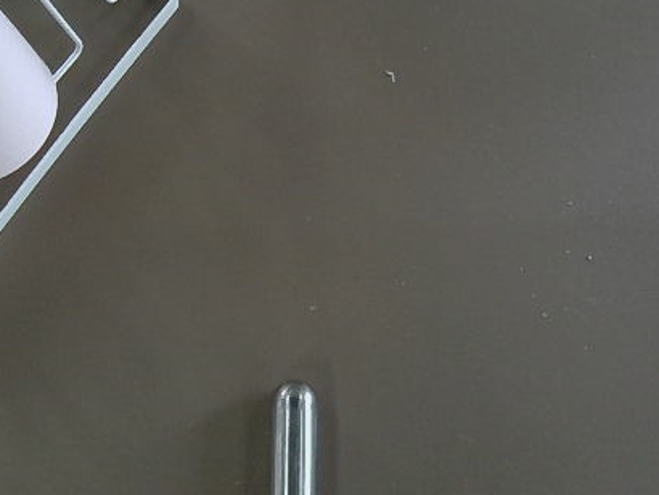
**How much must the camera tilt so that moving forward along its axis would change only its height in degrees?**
7°

